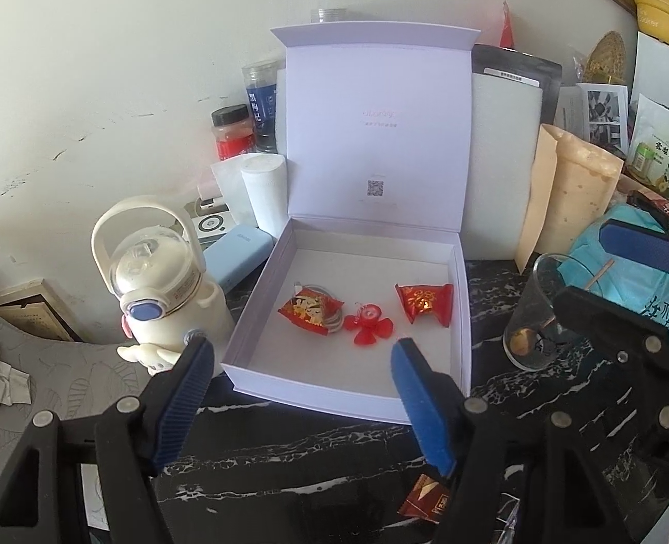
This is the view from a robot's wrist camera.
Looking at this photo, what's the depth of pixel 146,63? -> Approx. 14.0 in
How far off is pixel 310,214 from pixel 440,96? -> Approx. 8.6 in
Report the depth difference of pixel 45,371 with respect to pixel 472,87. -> Approx. 8.5 in
